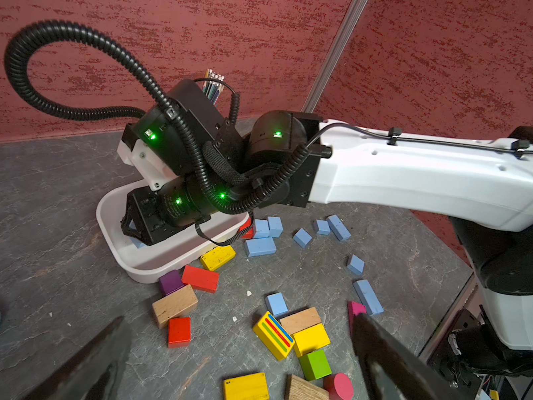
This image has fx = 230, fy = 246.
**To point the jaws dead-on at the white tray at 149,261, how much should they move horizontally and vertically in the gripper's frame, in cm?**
The sideways and vertical offset from the gripper's axis to the white tray at 149,261 is 15.6 cm to the left and 17.6 cm down.

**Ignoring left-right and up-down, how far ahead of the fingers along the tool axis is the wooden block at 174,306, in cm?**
I'd say 16.4 cm.

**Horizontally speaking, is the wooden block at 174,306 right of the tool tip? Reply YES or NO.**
NO

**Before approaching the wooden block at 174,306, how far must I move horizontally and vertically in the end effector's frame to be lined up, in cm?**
Go 9.8 cm to the left and 19.1 cm down.

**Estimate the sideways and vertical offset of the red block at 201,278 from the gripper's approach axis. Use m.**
To line the gripper up with the red block at 201,278 in its own frame, it should move 0.068 m to the left and 0.195 m down.

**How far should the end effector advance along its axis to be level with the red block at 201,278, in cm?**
21.8 cm along the approach axis.

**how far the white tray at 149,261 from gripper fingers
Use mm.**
About 332 mm.

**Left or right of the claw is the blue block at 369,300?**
From what I can see, right.

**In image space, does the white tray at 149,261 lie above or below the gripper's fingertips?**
The white tray at 149,261 appears above the gripper's fingertips in the picture.

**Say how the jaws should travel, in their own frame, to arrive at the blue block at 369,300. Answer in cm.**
In the gripper's own frame, the offset from the fingertips to the blue block at 369,300 is 25.0 cm to the right, 27.7 cm down and 24.3 cm forward.

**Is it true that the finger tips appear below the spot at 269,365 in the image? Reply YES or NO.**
NO.

